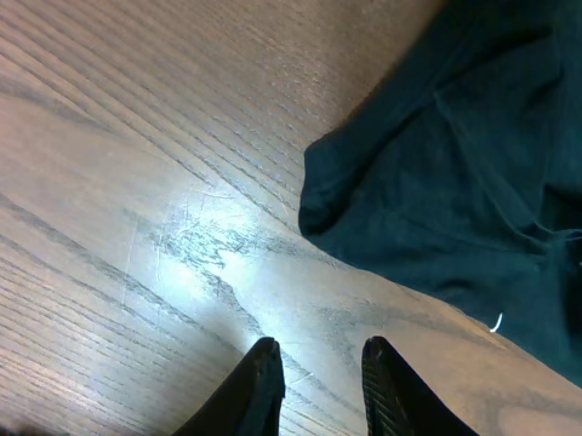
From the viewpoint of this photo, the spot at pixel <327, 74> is 0.199 m away.
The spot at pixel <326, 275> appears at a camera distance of 0.223 m.
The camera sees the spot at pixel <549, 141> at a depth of 0.196 m.
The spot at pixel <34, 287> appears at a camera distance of 0.234 m.
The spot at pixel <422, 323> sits 0.227 m from the camera.
